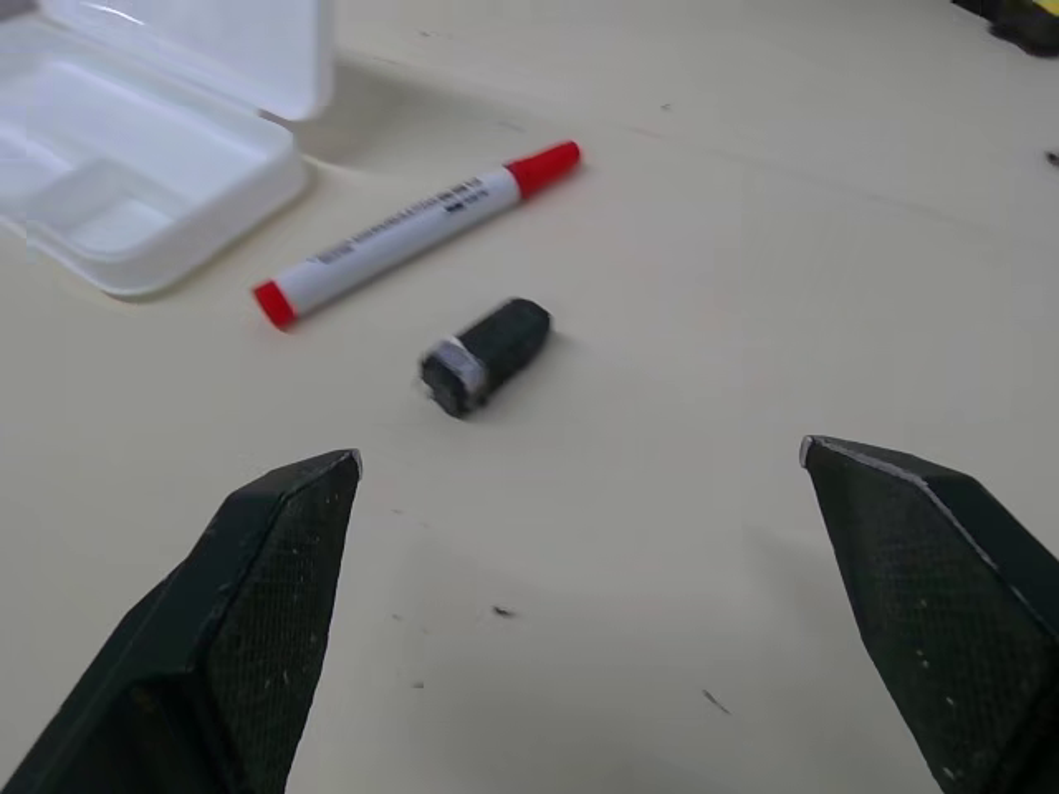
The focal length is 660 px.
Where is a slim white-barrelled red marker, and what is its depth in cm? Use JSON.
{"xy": [336, 272], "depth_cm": 20.4}
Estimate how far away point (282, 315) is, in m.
0.198
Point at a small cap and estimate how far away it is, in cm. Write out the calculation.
Location: (273, 301)
Edge pixels: (260, 284), (289, 325)
Apparent size = sqrt((289 - 260)^2 + (325 - 284)^2) = 50 px
Physical size: about 1.5 cm
Depth = focal length * physical size / apparent size = 660 * 1.5 / 50 = 19.8 cm
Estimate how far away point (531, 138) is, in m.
0.267
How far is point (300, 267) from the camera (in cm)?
20.1
